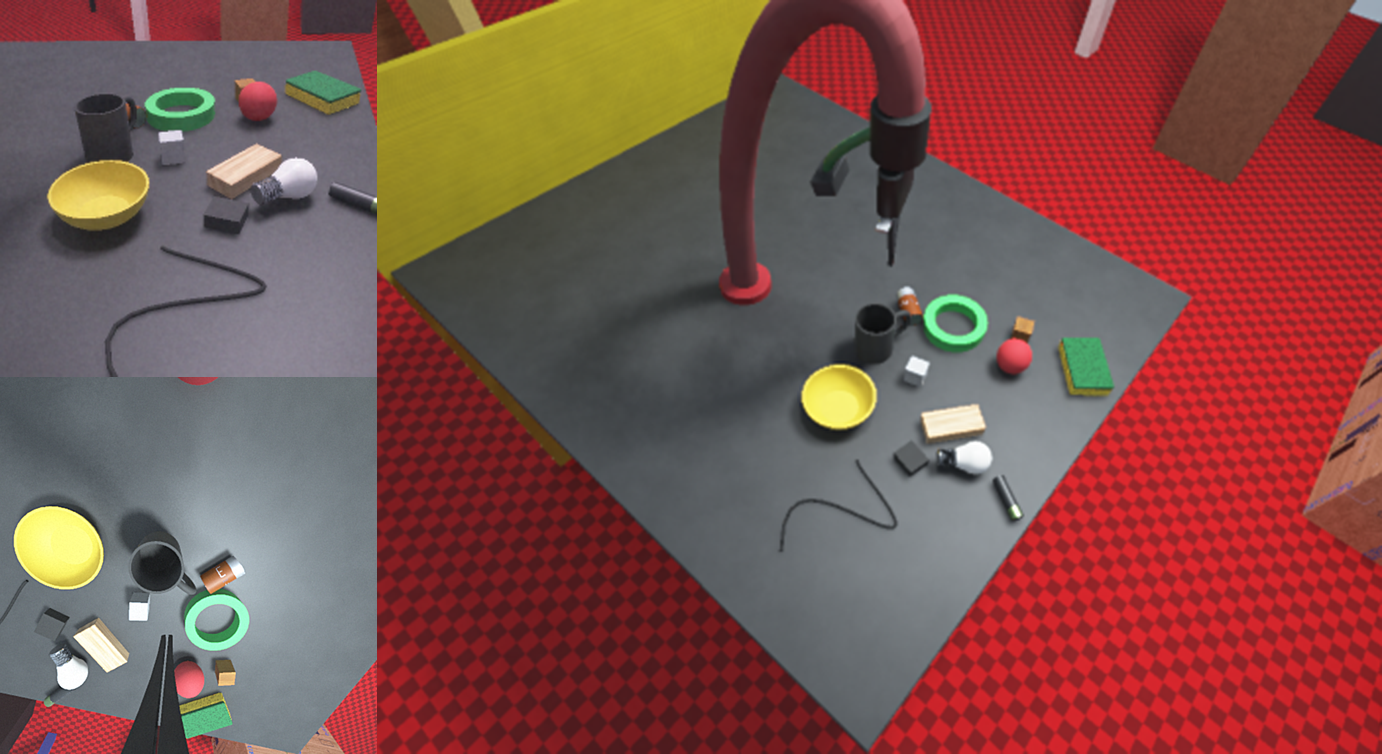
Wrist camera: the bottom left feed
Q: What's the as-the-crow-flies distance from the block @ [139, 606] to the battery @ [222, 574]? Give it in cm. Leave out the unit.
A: 13.3
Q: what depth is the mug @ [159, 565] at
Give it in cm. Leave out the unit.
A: 30.5
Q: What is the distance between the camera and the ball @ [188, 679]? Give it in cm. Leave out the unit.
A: 32.5
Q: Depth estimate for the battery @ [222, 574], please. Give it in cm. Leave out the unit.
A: 29.1
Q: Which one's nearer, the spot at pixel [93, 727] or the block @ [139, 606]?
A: block @ [139, 606]
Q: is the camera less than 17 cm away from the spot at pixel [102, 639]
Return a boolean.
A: false
